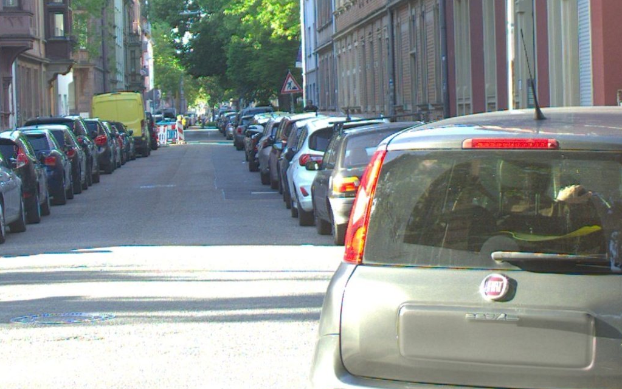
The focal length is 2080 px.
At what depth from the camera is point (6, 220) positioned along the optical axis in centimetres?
2637

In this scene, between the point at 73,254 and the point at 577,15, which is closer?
the point at 73,254

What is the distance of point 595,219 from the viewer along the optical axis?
8.21 meters

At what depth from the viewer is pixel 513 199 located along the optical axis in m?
7.12

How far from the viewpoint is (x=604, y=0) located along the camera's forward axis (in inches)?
1127

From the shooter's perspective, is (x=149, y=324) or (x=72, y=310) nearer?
(x=149, y=324)

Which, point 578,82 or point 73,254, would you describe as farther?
point 578,82

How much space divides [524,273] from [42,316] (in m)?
8.96

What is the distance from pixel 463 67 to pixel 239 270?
928 inches

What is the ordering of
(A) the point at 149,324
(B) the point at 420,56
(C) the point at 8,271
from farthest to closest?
(B) the point at 420,56, (C) the point at 8,271, (A) the point at 149,324

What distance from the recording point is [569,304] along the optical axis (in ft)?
22.9

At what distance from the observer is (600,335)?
6933 mm

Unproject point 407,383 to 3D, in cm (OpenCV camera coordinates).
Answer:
(33, 64, 717)

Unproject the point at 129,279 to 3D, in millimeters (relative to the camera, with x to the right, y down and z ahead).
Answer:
(-1715, 800, 19692)

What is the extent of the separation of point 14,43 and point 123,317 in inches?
2105

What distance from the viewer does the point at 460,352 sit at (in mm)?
7106

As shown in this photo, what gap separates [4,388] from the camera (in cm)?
1130

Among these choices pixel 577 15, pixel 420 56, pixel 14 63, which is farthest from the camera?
pixel 14 63

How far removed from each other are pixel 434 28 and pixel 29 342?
38.1m

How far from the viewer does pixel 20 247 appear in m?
25.6

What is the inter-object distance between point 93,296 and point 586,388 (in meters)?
11.0

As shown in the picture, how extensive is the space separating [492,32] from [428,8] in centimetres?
1114

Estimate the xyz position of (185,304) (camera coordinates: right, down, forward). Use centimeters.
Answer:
(-98, 86, 1638)
